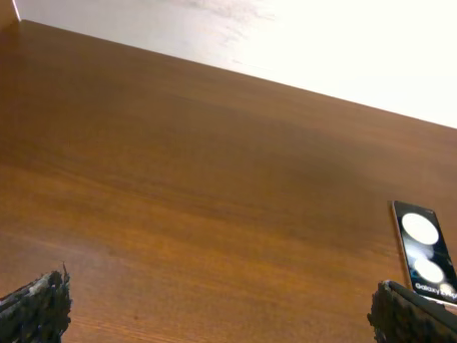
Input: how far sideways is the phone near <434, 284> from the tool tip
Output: right 27.8 cm
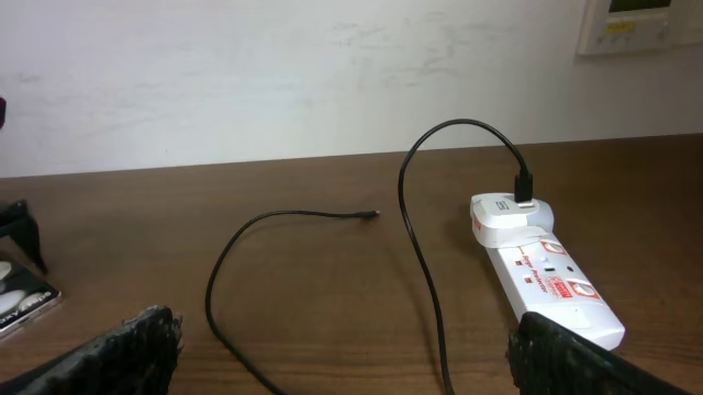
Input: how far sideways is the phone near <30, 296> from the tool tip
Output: left 32.8 cm
